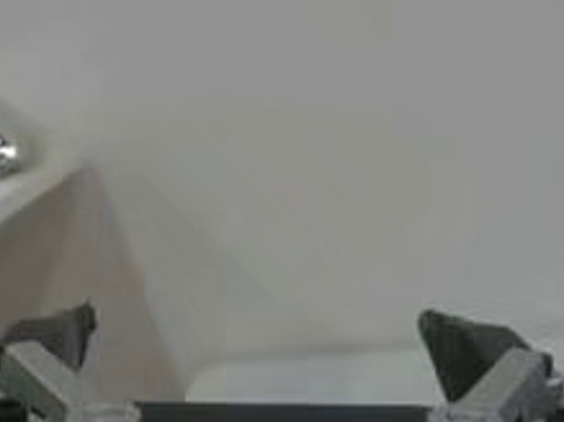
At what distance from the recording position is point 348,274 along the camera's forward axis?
728 millimetres

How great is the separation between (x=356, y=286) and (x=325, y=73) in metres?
0.18

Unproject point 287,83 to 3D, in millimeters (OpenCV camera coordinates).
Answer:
(3, -105, 690)

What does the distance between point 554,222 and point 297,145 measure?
21.5cm

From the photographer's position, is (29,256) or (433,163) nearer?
(433,163)

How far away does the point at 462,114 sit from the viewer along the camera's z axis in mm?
681

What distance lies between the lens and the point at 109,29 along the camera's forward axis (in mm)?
694

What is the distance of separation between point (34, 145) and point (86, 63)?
8.3cm

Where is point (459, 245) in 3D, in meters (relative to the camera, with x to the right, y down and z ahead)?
(0.144, 0.027, 0.710)

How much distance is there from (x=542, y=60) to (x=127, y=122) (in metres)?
0.34

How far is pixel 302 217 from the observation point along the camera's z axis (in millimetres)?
719

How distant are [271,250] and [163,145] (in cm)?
12.8

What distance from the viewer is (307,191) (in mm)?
712

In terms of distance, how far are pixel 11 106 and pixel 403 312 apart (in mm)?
379

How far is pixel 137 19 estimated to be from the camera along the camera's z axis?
689 mm

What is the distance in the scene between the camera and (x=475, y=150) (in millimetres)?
688

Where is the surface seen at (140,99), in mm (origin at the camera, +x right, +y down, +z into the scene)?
(-121, -95, 707)

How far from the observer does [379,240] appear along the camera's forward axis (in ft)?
2.35

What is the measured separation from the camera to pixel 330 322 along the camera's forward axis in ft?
2.43
